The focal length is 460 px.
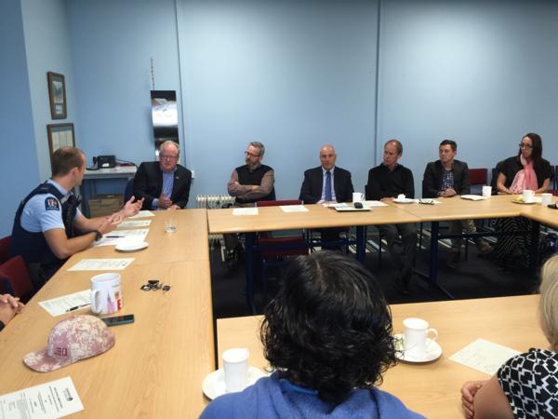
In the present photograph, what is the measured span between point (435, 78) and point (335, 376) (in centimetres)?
571

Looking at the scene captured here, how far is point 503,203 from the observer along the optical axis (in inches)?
159

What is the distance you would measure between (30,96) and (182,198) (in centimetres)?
157

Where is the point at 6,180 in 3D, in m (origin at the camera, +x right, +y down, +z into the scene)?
(-2.40, -0.26, 4.10)

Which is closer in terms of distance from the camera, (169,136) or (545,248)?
(545,248)

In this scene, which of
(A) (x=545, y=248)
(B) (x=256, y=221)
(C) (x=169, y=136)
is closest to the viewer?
(B) (x=256, y=221)

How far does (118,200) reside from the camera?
500 cm

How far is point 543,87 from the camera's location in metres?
6.09

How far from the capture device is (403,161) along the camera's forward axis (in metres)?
5.95

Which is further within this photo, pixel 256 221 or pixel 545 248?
pixel 545 248

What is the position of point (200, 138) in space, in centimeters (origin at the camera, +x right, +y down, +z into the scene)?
(-93, -84, 549)

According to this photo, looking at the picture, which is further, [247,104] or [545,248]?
[247,104]

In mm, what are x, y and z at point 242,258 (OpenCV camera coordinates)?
(-386, 513, 4879)

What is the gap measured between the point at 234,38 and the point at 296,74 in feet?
2.71

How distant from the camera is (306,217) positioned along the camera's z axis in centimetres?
356

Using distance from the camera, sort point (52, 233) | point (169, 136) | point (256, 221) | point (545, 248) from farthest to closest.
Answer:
point (169, 136) > point (545, 248) > point (256, 221) > point (52, 233)

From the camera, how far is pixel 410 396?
126 centimetres

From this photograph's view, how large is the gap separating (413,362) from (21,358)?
1213 millimetres

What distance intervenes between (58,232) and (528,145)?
4432 millimetres

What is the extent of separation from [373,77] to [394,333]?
4689 millimetres

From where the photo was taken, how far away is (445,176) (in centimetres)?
501

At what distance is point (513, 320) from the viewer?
1.73 meters

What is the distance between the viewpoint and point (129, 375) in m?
1.34
